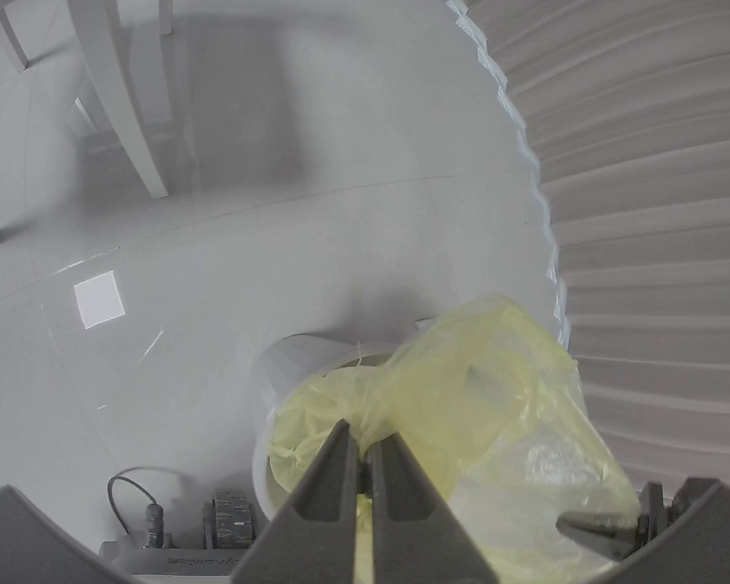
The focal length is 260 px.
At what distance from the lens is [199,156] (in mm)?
347

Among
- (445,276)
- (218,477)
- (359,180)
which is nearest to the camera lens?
(218,477)

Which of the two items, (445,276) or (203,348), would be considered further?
(445,276)

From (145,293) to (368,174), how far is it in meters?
0.465

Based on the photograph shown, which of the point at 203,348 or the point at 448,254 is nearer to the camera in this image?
the point at 203,348

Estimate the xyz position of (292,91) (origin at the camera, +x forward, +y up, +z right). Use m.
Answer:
(0.426, 0.404, -0.143)

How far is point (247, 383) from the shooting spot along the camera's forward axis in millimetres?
390

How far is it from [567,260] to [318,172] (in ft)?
3.565

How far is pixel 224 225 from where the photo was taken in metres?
0.373

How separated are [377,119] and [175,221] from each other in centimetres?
47.8

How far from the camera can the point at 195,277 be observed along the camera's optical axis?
0.351 m

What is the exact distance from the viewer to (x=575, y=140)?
746 mm

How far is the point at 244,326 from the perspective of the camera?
39.0 centimetres

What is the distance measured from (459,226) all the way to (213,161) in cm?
58.8

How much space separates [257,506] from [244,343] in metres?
0.325

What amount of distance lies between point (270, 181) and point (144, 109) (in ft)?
0.878

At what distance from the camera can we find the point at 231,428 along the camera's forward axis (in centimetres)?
37.2

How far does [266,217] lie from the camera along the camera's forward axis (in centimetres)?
40.8

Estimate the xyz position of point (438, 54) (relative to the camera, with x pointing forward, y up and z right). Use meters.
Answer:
(0.674, 0.817, 0.264)

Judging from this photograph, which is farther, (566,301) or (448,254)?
(566,301)

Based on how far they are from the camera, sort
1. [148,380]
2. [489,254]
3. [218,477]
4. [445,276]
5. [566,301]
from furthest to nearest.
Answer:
[566,301] → [489,254] → [445,276] → [218,477] → [148,380]

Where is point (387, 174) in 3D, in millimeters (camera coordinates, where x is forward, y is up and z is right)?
(539, 259, 51)

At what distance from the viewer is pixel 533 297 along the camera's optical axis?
0.883 metres
